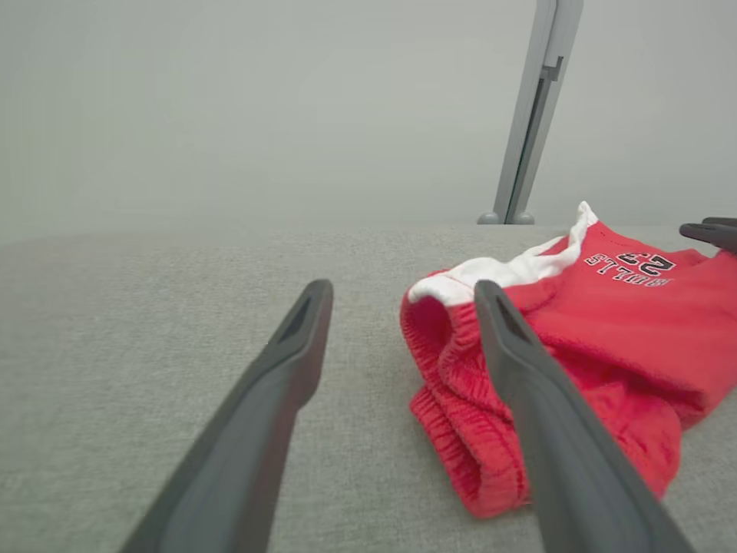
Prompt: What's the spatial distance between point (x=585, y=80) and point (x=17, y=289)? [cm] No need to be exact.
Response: 73

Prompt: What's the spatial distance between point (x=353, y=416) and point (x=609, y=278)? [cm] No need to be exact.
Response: 20

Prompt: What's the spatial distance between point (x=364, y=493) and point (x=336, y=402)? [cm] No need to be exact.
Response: 5

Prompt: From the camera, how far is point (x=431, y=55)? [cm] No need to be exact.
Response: 54

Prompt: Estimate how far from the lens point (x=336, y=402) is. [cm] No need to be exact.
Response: 20

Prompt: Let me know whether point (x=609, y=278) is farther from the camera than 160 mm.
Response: Yep

